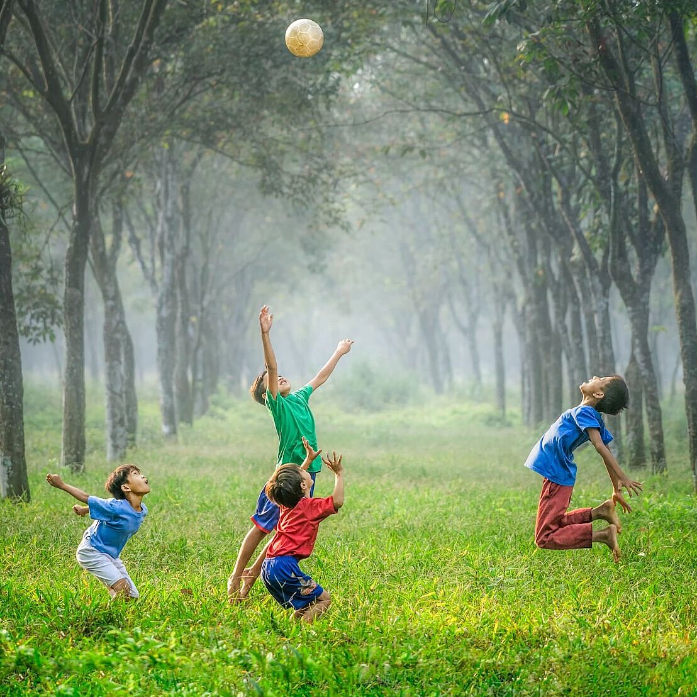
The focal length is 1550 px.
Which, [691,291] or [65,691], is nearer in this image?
[65,691]

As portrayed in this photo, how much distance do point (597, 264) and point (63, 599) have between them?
1687 centimetres

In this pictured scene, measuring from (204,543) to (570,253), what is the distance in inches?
650

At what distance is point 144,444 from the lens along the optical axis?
111 ft

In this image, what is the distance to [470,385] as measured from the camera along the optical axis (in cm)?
6912

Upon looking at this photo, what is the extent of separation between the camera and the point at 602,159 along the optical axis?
24.0 metres

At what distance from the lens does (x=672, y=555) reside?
525 inches

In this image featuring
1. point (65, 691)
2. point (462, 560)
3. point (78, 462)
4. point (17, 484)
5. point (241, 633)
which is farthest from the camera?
point (78, 462)

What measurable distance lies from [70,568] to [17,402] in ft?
18.6

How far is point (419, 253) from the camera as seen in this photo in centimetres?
7412

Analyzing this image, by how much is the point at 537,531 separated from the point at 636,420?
12.5m

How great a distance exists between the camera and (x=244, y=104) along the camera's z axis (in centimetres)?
3006

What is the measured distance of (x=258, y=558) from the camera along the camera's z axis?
1105cm

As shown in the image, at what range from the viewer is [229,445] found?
3553 centimetres

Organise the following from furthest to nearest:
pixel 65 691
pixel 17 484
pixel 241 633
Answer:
pixel 17 484 → pixel 241 633 → pixel 65 691

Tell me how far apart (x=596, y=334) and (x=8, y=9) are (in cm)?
1392

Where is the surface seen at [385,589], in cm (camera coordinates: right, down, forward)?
(28, 180, 1156)

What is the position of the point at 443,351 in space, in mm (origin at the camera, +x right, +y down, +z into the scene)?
(4883, 177, 79312)

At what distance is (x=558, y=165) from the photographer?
1102 inches

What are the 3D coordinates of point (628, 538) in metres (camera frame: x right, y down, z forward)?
(2.58, 1.75, 14.27)

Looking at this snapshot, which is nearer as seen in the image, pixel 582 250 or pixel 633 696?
pixel 633 696

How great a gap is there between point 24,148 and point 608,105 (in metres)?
11.0
